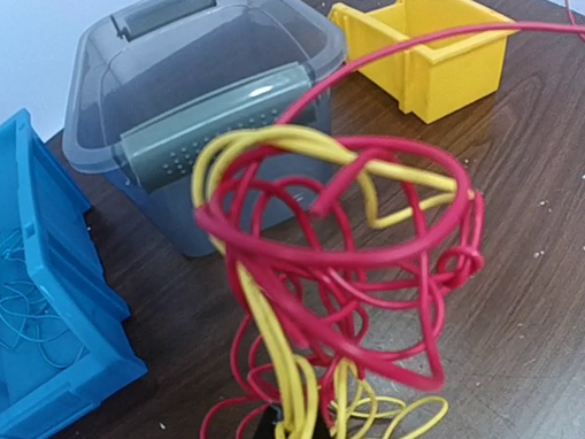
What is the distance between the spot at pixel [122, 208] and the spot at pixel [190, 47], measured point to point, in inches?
about 7.0 inches

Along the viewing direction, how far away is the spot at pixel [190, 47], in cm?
about 36.3 centimeters

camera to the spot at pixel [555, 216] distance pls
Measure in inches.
about 9.9 inches

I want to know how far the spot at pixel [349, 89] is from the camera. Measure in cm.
about 38.0 centimeters

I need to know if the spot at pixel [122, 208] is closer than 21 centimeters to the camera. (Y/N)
N

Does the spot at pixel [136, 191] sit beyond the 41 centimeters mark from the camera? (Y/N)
N

